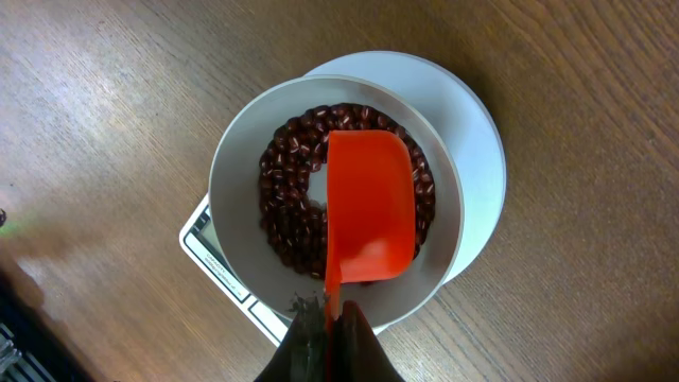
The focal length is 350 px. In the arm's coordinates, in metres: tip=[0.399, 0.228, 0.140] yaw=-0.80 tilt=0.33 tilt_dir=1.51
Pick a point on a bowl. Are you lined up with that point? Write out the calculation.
Bowl: at (387, 298)
Spot straight below the gripper: (386, 203)
Offset right in the picture ≈ 0.008 m
Offset up in the picture ≈ -0.033 m
Picture right, in the arm's axes = (cos(yaw), sin(yaw)) = (cos(-0.80), sin(-0.80)) = (0.697, -0.717)
Picture up, in the arm's axes = (-sin(yaw), cos(yaw)) = (0.717, 0.697)
Move = offset right * picture right + offset up * picture up = 0.008 * (0.697, -0.717) + (-0.033) * (0.717, 0.697) = (-0.018, -0.029) m
Target = tip + move = (0.399, 0.228) + (-0.018, -0.029) = (0.381, 0.199) m
Length of the move = sqrt((-0.018)^2 + (-0.029)^2) = 0.034 m
Lined up (within 0.02 m)? 0.034 >= 0.02, so no
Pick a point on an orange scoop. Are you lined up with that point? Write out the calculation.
Orange scoop: at (371, 194)
Spot straight below the gripper: (386, 203)
Offset right in the picture ≈ 0.005 m (measured parallel to the ground, though from here the point appears left of the landing spot)
Offset up in the picture ≈ 0.030 m
Picture right, in the arm's axes = (cos(yaw), sin(yaw)) = (cos(-0.80), sin(-0.80)) = (0.697, -0.717)
Picture up, in the arm's axes = (-sin(yaw), cos(yaw)) = (0.717, 0.697)
Move = offset right * picture right + offset up * picture up = 0.005 * (0.697, -0.717) + 0.030 * (0.717, 0.697) = (0.025, 0.017) m
Target = tip + move = (0.399, 0.228) + (0.025, 0.017) = (0.424, 0.245) m
Length of the move = sqrt(0.025^2 + 0.017^2) = 0.030 m
Lined up (within 0.02 m)? 0.030 >= 0.02, so no
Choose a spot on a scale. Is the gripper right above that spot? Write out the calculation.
Scale: at (408, 74)
Spot straight below the gripper: (386, 203)
Offset right in the picture ≈ 0.013 m
Offset up in the picture ≈ 0.078 m
Picture right, in the arm's axes = (cos(yaw), sin(yaw)) = (cos(-0.80), sin(-0.80)) = (0.697, -0.717)
Picture up, in the arm's axes = (-sin(yaw), cos(yaw)) = (0.717, 0.697)
Move = offset right * picture right + offset up * picture up = 0.013 * (0.697, -0.717) + 0.078 * (0.717, 0.697) = (0.065, 0.045) m
Target = tip + move = (0.399, 0.228) + (0.065, 0.045) = (0.464, 0.273) m
Length of the move = sqrt(0.065^2 + 0.045^2) = 0.079 m
Lined up (within 0.02 m)? 0.079 >= 0.02, so no
